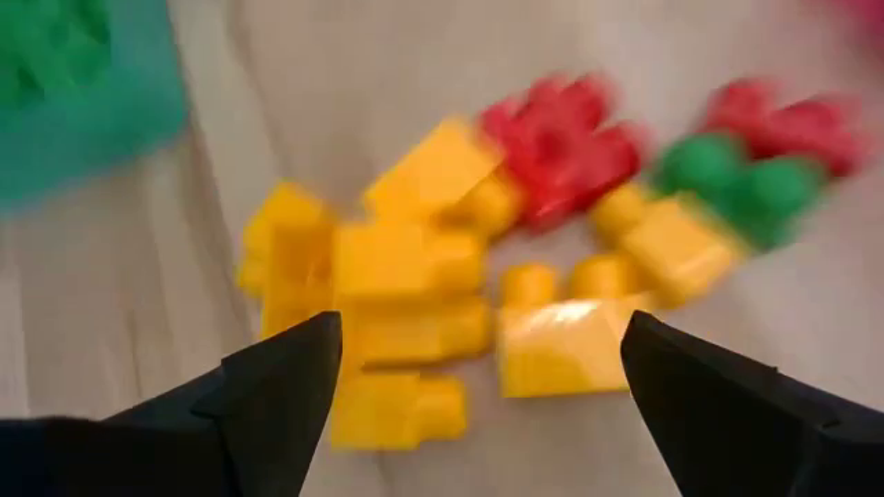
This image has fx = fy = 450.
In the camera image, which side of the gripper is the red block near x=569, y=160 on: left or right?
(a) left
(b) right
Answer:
b
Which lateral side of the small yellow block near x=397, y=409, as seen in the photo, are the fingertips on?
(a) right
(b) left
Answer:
a
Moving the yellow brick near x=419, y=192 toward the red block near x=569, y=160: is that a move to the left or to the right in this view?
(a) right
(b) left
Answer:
a
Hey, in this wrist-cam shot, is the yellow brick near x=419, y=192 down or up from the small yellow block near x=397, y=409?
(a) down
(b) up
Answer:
b
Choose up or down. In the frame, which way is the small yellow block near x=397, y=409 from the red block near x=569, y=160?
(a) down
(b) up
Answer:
a
